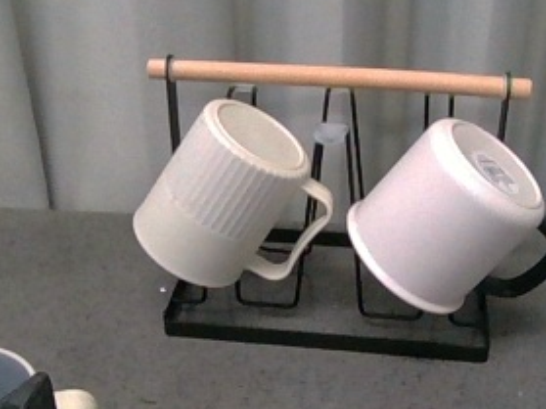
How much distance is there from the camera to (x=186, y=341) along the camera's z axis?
0.55m

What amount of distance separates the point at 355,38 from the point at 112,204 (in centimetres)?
26.9

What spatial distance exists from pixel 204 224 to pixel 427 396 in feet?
0.59

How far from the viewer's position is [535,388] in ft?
1.64

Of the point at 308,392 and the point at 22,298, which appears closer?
the point at 308,392

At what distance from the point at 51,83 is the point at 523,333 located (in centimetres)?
43.4

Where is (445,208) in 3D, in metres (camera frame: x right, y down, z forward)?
(0.098, 0.002, 0.441)

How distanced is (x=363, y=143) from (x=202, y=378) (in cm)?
22.2

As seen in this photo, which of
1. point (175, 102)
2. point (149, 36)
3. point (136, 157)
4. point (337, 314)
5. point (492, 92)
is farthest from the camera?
point (136, 157)

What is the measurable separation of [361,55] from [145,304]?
25.9 cm

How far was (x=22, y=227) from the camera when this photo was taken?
26.96 inches

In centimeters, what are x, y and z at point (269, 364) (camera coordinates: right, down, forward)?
(-0.3, 10.9, 52.6)

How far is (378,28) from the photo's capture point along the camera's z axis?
25.06 inches

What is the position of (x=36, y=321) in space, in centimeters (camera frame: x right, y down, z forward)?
(-17.2, 8.6, 57.1)

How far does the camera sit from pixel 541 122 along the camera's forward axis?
26.24 inches

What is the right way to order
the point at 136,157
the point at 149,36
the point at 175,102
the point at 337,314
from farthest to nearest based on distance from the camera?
the point at 136,157, the point at 149,36, the point at 337,314, the point at 175,102

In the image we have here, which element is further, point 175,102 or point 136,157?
point 136,157

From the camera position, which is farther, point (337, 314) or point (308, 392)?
point (337, 314)

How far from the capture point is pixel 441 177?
1.444ft

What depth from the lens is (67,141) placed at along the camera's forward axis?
0.70 m

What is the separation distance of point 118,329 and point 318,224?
0.17 m

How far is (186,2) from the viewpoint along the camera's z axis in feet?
2.01

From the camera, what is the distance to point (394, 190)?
1.530 ft
